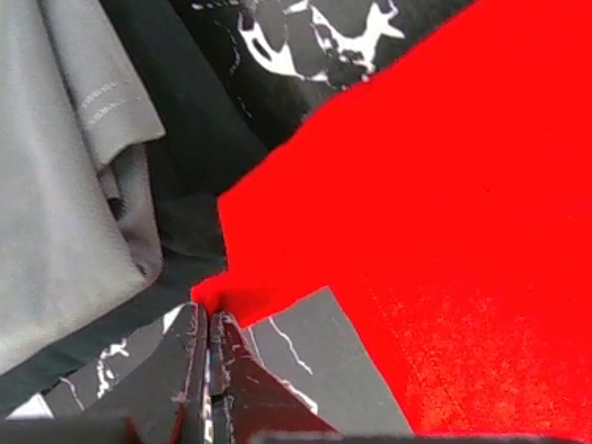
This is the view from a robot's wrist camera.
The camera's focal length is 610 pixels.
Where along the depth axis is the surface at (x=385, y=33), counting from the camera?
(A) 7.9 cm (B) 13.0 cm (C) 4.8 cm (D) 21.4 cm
D
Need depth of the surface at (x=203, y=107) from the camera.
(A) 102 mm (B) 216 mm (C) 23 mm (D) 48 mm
B
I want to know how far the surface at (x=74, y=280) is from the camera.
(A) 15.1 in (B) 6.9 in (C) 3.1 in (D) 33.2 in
B
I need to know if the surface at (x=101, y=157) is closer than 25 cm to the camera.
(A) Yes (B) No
A
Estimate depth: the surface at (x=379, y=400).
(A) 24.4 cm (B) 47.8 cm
A
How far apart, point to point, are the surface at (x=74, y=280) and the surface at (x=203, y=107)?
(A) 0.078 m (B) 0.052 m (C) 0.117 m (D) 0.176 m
A
